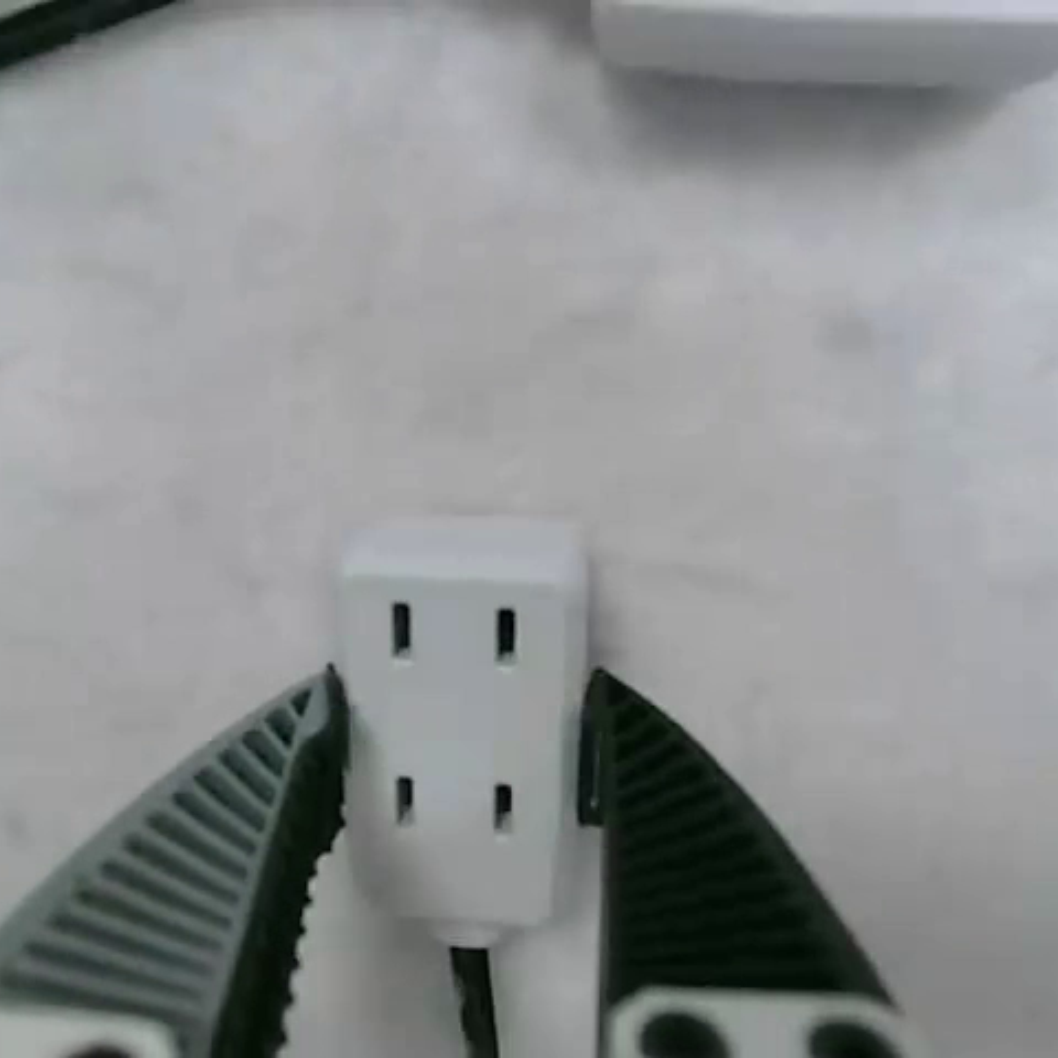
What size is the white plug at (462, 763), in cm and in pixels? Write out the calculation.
Physical size ≈ 5.8 cm
Endpoints: (462, 519), (462, 946)
Size in pixels = 946 - 519 = 427 px
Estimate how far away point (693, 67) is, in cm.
10.8
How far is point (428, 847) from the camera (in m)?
0.129
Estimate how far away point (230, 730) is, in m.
0.114
